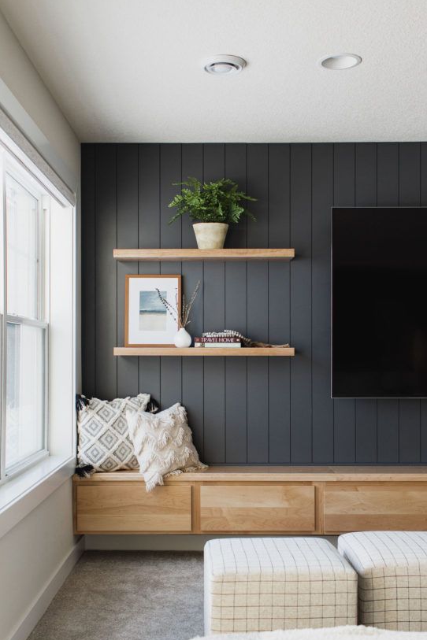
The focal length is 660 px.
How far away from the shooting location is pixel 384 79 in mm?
3188

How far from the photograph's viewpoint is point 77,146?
4.09m

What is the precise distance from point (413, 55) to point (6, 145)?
1.79 m

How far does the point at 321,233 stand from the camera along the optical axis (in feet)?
13.8

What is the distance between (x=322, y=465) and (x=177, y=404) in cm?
98

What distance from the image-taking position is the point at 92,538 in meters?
4.08

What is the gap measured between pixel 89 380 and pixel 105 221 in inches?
39.8

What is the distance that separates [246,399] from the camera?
4148 mm

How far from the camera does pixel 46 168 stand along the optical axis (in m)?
3.21

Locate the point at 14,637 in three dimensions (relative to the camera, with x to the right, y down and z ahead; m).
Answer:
(-0.80, 1.28, 2.65)

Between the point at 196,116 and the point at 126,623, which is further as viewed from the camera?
the point at 196,116

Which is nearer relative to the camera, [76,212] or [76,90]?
[76,90]

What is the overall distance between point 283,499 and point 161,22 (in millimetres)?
2571

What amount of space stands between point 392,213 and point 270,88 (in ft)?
3.97

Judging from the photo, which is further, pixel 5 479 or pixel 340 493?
pixel 340 493

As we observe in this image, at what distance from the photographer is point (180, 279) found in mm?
4149

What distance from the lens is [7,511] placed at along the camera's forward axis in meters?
2.53

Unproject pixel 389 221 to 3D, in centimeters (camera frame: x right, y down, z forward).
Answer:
(108, -60, 405)

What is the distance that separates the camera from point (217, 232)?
397 cm

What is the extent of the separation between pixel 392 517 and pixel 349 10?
8.79 ft

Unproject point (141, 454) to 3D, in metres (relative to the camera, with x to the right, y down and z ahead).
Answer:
(-0.42, 0.78, 3.80)
